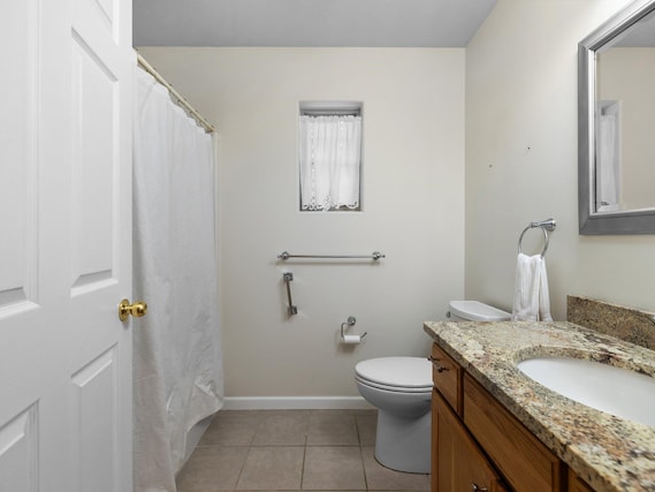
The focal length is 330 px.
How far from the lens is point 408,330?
7.26 ft

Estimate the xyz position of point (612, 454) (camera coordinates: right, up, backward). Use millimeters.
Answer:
(383, -280, -445)

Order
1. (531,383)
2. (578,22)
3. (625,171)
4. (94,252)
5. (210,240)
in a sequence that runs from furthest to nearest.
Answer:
(210,240), (578,22), (625,171), (94,252), (531,383)

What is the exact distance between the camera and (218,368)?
6.45ft

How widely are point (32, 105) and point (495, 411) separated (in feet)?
3.55

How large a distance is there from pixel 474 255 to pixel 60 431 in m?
2.02

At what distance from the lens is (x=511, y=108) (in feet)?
5.35

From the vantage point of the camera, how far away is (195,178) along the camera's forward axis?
174 centimetres

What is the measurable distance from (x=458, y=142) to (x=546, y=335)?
1.55 meters

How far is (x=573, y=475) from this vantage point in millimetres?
488

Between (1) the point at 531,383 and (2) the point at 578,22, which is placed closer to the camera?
(1) the point at 531,383

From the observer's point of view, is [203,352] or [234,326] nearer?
[203,352]

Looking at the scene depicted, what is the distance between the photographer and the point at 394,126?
86.6 inches

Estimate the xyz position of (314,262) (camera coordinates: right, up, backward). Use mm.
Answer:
(-82, -106, -2208)

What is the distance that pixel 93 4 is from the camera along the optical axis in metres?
0.80

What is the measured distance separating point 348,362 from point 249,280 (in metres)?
0.85

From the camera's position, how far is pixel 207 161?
197 centimetres

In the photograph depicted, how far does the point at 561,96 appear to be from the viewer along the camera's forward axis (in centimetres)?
128

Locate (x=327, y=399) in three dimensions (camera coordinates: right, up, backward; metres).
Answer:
(0.00, -1.01, -2.21)

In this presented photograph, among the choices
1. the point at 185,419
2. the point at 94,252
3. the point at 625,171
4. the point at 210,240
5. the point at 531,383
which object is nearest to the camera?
the point at 531,383

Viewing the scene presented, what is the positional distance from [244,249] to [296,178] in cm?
58

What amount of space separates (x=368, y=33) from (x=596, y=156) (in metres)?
1.50

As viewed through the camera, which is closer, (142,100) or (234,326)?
(142,100)
